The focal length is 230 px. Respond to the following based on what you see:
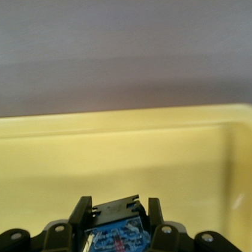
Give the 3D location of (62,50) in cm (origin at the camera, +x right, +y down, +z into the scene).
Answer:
(-5.3, -6.3, 19.8)

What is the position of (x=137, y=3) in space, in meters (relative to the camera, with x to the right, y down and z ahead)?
(0.010, -0.100, 0.189)

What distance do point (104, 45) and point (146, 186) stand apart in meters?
0.137

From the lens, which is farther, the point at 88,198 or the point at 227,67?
the point at 227,67

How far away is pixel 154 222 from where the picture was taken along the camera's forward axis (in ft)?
0.406

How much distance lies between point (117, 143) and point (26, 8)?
136mm

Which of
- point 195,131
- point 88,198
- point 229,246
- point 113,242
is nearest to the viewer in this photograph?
point 229,246

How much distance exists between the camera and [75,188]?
22.7 centimetres

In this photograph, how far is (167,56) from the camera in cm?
19.9

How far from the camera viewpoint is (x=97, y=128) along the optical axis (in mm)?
188

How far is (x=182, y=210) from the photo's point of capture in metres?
0.233

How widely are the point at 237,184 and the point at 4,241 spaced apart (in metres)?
0.196

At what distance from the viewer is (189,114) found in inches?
7.35

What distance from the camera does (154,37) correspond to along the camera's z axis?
7.69 inches

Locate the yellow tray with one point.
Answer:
(123, 156)

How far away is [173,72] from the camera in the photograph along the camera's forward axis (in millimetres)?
202

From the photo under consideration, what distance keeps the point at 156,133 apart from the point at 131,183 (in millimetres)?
55

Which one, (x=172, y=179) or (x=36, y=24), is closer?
(x=36, y=24)
